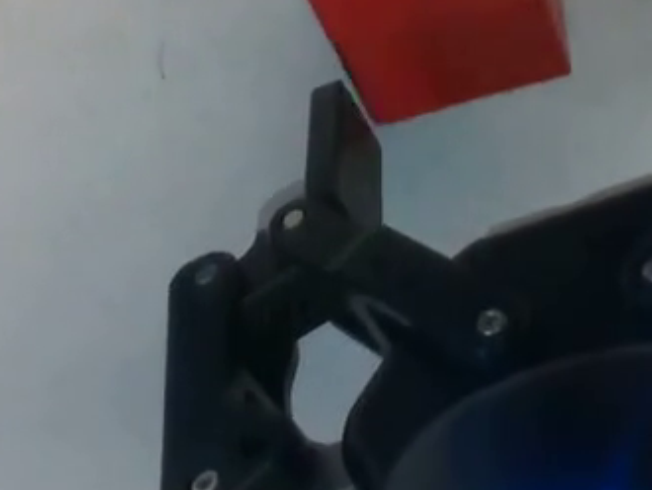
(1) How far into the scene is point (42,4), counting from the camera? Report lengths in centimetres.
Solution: 32.5 centimetres.
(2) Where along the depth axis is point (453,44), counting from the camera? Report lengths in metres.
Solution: 0.263 metres.
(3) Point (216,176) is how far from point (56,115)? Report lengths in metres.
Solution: 0.050 metres.
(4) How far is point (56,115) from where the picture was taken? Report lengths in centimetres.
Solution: 35.5 centimetres.
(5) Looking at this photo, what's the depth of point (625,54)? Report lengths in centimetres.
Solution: 32.6 centimetres.
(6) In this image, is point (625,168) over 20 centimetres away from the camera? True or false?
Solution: True.
